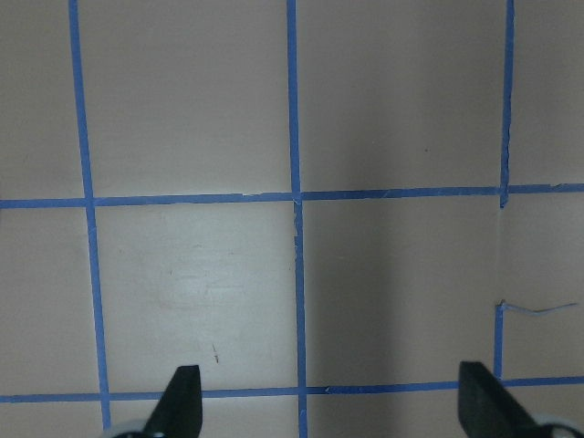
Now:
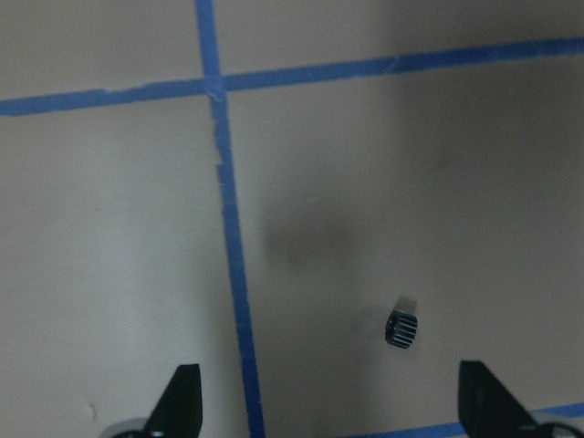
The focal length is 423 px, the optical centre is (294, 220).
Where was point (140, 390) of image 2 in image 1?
[238, 350]
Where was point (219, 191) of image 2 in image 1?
[293, 248]
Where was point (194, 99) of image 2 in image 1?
[286, 202]
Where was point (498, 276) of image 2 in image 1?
[433, 304]
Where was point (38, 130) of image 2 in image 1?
[205, 210]
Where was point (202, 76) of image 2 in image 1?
[290, 191]
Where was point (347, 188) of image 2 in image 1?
[358, 252]
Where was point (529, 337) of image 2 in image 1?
[448, 339]
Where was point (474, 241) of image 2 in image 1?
[422, 285]
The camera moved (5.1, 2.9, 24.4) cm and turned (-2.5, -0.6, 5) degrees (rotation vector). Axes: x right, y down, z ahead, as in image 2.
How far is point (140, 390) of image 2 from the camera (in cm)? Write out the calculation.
Same point in image 1: (238, 350)
Lens distortion: small
With the camera's turn undone = (238, 350) rotated by (2.5, 0.6, -5) degrees = (254, 334)
Parallax in x = 254 - 140 = 114 px
Pixels from centre = 254 - 294 = -40 px
Depth = (focal length · move right - pixels from centre · move ahead) / parallax = (423 · 5.1 - (-40) · 24.4) / 114 = (2157.3 - (-976)) / 114 = 3133.3 / 114 = 27.5 cm
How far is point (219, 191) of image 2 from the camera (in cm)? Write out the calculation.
Same point in image 1: (293, 248)
Lens distortion: small
With the camera's turn undone = (293, 248) rotated by (2.5, 0.6, -5) degrees = (299, 229)
Parallax in x = 299 - 219 = 80 px
Pixels from centre = 299 - 294 = 5 px
Depth = (focal length · move right - pixels from centre · move ahead) / parallax = (423 · 5.1 - 5 · 24.4) / 80 = (2157.3 - 122) / 80 = 2035.3 / 80 = 25.4 cm
